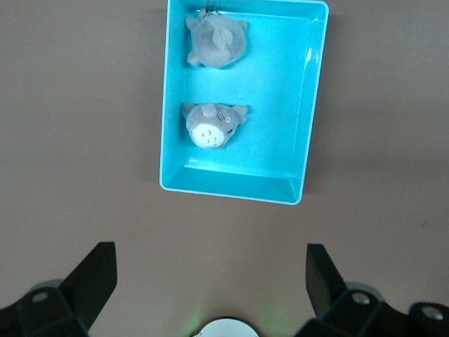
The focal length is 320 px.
Input: Hey, how wide's the plush toy at pixel (213, 123)?
[a] 9.9 cm
[b] 5.2 cm
[c] 2.7 cm
Output: a
Input: From where this photo was taken, how far away is the blue container?
[a] 63.8 cm
[b] 39.6 cm
[c] 24.6 cm
[d] 15.3 cm
Output: a
